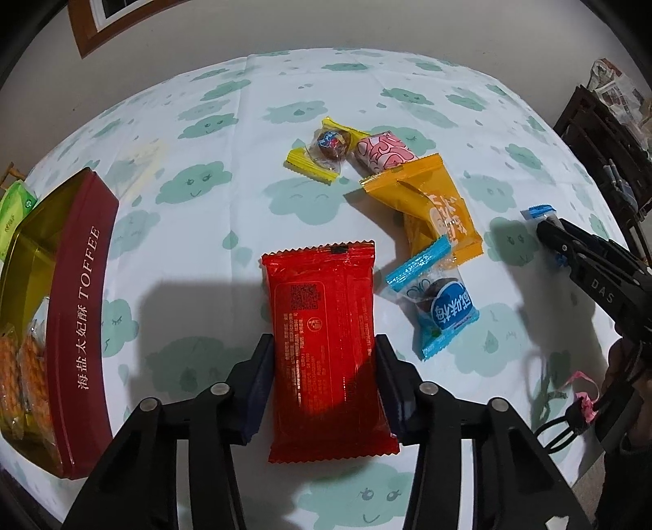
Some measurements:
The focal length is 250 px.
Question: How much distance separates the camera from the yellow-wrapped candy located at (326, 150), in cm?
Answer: Roughly 16.4 centimetres from the viewpoint.

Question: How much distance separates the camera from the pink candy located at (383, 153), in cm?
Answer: Roughly 15.6 centimetres from the viewpoint.

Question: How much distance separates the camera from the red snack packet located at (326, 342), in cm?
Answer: Roughly 11.1 centimetres from the viewpoint.

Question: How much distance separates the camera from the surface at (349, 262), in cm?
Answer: Roughly 12.5 centimetres from the viewpoint.

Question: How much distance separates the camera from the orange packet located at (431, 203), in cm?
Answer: Roughly 13.0 centimetres from the viewpoint.

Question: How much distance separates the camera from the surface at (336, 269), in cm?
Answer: Roughly 12.5 centimetres from the viewpoint.

